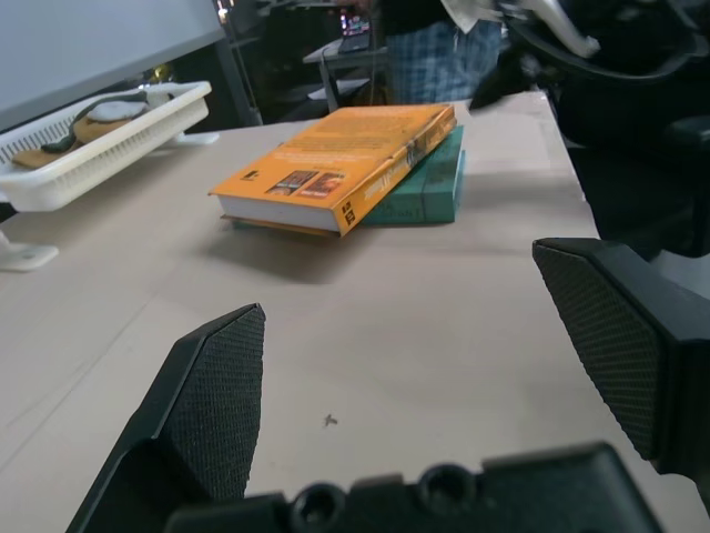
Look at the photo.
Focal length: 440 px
Prompt: What's the camera's distance to the book at x=332, y=161?
Response: about 40.8 cm

Prompt: Where along the depth axis is the spot at pixel x=58, y=501, counting from the camera?
Response: about 23.0 cm

Prompt: depth of the spot at pixel x=118, y=317
Response: about 35.3 cm

Prompt: What's the straight distance from the book at x=332, y=161 over to the spot at pixel x=118, y=317?
Response: about 22.9 cm

Prompt: Work out how far the spot at pixel x=423, y=190 is from the camera's viewpoint.
Response: about 37.9 cm

